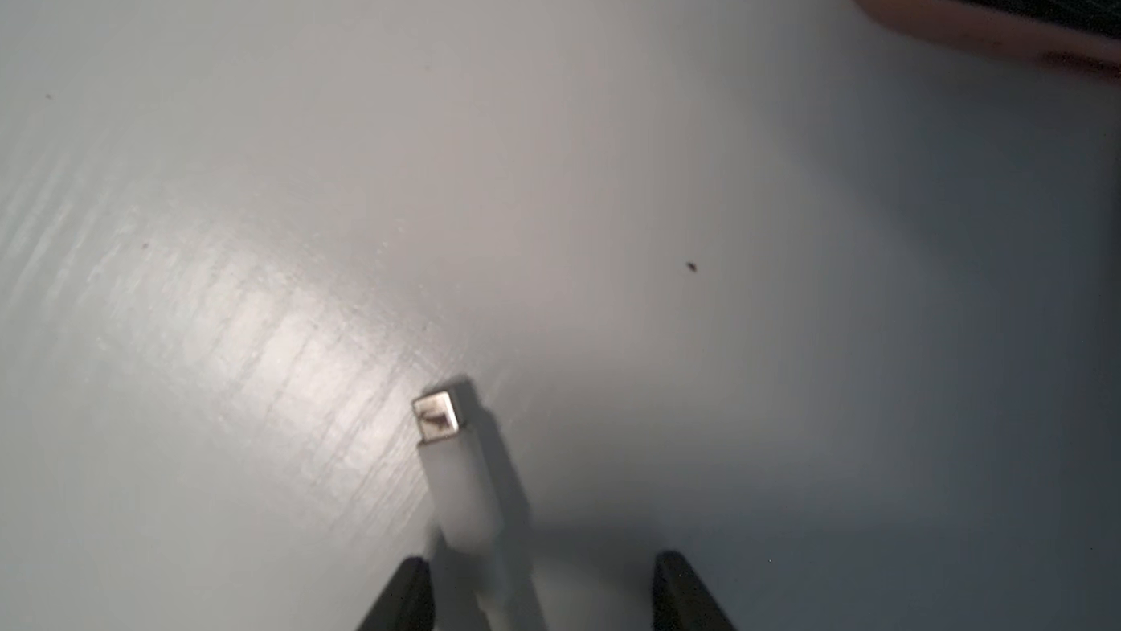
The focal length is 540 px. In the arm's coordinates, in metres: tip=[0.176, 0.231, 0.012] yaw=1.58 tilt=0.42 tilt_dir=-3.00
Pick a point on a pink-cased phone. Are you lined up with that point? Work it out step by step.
Pink-cased phone: at (941, 19)
Going straight down, the gripper lands at: (527, 564)
Offset right in the image ≈ 0.064 m
Offset up in the image ≈ 0.086 m
Image right, in the arm's axes = (cos(yaw), sin(yaw)) = (cos(1.58), sin(1.58)) = (-0.009, 1.000)
Image up, in the arm's axes = (-sin(yaw), cos(yaw)) = (-1.000, -0.009)
Move = offset right · image right + offset up · image up = 0.064 · (-0.009, 1.000) + 0.086 · (-1.000, -0.009) = (-0.087, 0.063) m
New position = tip + move = (0.176, 0.231) + (-0.087, 0.063) = (0.089, 0.294) m
Distance to move = √((-0.087)² + 0.063²) = 0.107 m
Lined up (within 0.02 m)? 0.107 ≥ 0.02, so no
